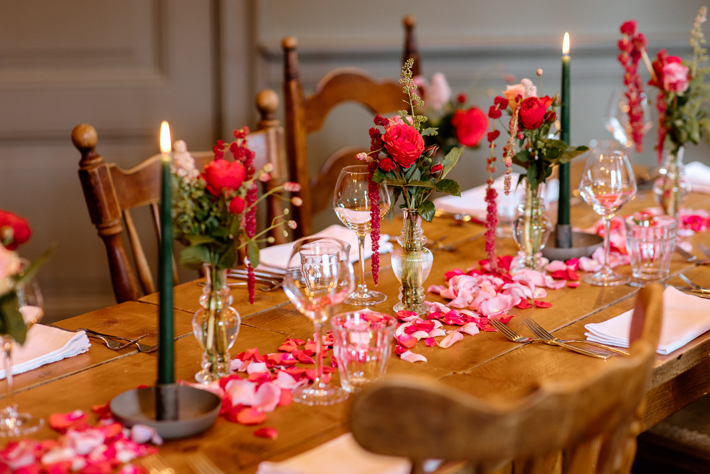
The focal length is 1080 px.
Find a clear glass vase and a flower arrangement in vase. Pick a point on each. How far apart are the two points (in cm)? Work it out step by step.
Clear glass vase: at (215, 326), depth ≈ 127.3 cm
Flower arrangement in vase: at (409, 187), depth ≈ 147.2 cm
Gap in the image plane ≈ 29.5 cm
Depth gap = 147.2 − 127.3 = 19.9 cm
Straight-line distance = √(gap in the image plane² + depth gap²) = √(29.5² + 19.9²) = 35.6 cm
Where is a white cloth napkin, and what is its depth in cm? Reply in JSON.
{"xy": [334, 231], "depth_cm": 190.9}
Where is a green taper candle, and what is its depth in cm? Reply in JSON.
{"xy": [166, 272], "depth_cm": 109.8}
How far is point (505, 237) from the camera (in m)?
1.928
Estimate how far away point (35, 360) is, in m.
1.310
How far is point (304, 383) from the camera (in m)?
1.260
